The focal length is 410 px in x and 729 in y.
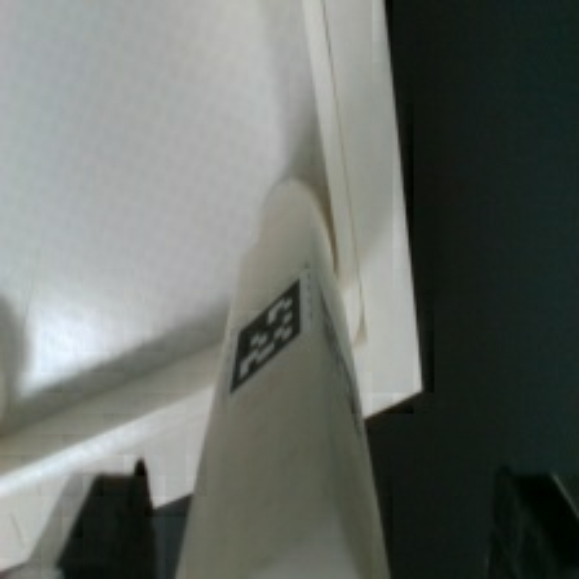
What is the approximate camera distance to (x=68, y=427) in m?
0.200

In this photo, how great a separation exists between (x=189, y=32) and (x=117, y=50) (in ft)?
0.102

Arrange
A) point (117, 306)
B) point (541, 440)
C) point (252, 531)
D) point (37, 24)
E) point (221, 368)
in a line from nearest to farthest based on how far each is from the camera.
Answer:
point (252, 531) → point (221, 368) → point (37, 24) → point (117, 306) → point (541, 440)

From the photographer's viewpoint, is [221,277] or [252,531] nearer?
[252,531]

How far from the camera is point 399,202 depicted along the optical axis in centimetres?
16.2

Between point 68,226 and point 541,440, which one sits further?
point 541,440

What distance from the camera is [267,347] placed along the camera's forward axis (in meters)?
0.102

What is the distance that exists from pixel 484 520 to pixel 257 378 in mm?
187

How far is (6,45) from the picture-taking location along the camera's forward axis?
0.566 feet

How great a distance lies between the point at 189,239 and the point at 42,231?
0.221 ft

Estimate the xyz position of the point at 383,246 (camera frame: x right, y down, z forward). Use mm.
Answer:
(37, -9, 167)

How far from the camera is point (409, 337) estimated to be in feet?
0.575

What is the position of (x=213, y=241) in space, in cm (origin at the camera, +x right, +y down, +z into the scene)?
(-3.8, -1.1, 19.2)

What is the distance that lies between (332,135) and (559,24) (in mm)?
106

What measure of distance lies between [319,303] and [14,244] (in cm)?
16.2

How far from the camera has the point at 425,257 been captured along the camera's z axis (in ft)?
0.644

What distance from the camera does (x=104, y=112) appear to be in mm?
179

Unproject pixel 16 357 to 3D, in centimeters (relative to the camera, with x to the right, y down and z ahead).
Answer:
(-13.7, 2.0, 20.2)

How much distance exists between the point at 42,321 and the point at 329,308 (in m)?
0.155

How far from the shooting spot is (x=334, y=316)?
11.7 cm

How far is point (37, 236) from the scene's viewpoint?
0.623 ft

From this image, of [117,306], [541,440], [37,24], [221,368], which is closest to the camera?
[221,368]

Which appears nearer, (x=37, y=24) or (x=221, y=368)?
(x=221, y=368)
